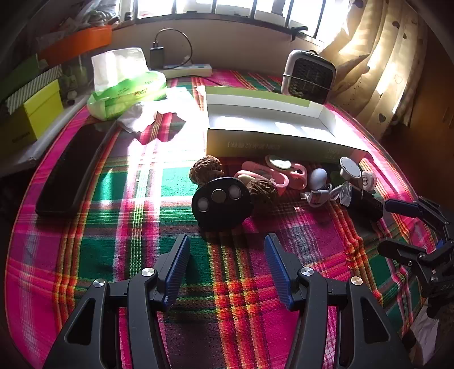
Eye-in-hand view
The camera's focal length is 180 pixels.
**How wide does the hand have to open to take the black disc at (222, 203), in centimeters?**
Somewhere near 4.7 cm.

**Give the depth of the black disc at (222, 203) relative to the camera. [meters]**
It's about 0.132 m away.

